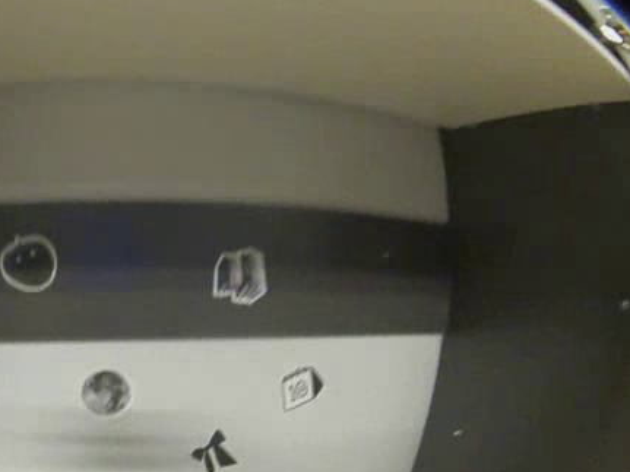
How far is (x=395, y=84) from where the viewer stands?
1.159ft

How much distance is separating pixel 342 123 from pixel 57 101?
230 mm

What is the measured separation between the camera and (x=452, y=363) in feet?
1.372

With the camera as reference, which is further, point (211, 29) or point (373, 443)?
point (373, 443)

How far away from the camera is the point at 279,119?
375 mm

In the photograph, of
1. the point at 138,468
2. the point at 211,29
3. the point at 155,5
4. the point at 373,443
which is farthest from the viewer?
the point at 373,443

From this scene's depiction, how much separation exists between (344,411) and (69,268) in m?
0.266

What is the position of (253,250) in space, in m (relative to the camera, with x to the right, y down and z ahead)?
(-0.047, 0.013, 0.352)

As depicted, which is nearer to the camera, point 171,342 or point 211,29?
point 211,29

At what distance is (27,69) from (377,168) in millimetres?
290

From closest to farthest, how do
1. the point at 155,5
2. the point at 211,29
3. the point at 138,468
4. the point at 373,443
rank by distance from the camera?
1. the point at 155,5
2. the point at 211,29
3. the point at 138,468
4. the point at 373,443

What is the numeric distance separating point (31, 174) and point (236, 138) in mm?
155

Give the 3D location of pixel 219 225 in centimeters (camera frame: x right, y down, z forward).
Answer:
(-6.9, -0.8, 34.1)

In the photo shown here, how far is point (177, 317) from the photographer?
12.62 inches

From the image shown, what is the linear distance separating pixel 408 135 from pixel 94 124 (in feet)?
0.917

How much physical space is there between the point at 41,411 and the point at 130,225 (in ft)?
0.556

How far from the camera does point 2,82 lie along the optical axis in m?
0.277

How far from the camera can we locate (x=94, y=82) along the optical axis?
1.014 feet

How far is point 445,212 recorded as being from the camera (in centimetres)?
45.0

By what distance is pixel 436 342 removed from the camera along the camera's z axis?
0.438 m

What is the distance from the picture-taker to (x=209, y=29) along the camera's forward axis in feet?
0.858

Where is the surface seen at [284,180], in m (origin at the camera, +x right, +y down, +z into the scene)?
(-0.022, -0.049, 0.371)
